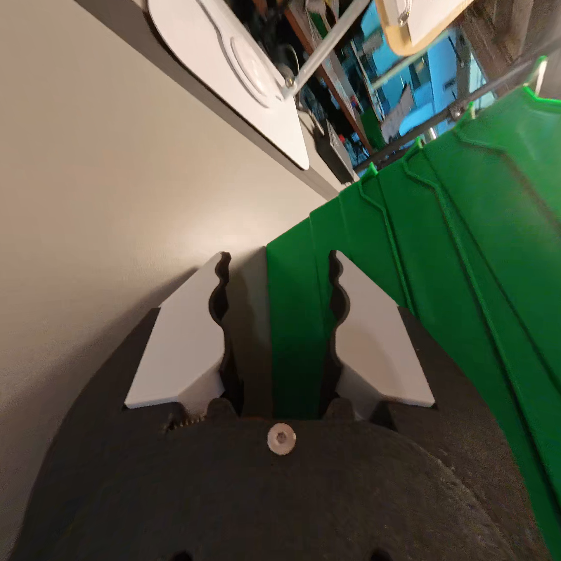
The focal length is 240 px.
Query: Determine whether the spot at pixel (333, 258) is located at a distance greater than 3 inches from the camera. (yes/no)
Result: Yes.
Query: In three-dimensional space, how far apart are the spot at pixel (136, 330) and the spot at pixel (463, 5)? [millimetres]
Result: Approx. 495 millimetres.
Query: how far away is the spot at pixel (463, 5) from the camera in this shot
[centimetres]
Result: Approx. 29 centimetres.
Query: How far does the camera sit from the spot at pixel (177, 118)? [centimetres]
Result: Approx. 17 centimetres.
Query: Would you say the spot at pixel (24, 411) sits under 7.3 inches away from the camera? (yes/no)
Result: Yes.
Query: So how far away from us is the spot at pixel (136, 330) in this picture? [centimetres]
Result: Approx. 8 centimetres.
